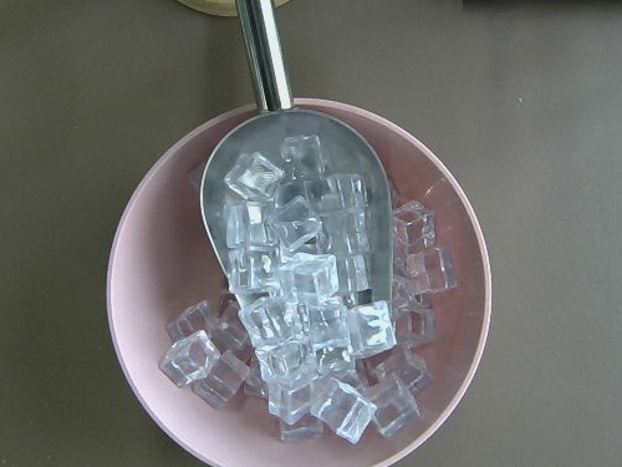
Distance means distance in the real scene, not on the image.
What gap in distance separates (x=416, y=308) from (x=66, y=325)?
0.24 meters

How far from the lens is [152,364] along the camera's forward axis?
32.1cm

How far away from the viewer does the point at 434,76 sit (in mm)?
389

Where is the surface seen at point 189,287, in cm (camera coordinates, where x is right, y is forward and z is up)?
(-7.7, 36.8, -3.4)

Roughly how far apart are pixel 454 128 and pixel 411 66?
52 millimetres

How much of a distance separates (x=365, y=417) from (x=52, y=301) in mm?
239

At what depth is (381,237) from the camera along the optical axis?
29.8 cm

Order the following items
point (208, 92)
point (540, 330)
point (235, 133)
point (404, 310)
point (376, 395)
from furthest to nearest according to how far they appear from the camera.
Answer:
point (208, 92)
point (540, 330)
point (404, 310)
point (376, 395)
point (235, 133)

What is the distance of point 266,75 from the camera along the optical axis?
0.905 feet

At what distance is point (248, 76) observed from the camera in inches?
15.76

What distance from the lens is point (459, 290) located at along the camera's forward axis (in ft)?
1.05

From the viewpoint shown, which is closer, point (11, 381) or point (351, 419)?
point (351, 419)

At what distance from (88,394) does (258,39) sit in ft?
0.89

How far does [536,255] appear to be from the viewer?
1.240ft

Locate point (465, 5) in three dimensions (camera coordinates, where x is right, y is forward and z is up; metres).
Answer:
(0.106, 0.390, 0.156)

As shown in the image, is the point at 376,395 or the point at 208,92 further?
the point at 208,92

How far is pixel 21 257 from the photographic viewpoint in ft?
1.34

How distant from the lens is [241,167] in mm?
300

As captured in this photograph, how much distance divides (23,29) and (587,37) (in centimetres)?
39.8

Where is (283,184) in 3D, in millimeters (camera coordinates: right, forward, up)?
(-15, 303, 26)

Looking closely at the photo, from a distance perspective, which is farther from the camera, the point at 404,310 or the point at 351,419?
the point at 404,310

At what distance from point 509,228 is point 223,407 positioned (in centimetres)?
21.5

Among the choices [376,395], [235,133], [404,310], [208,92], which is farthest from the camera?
[208,92]
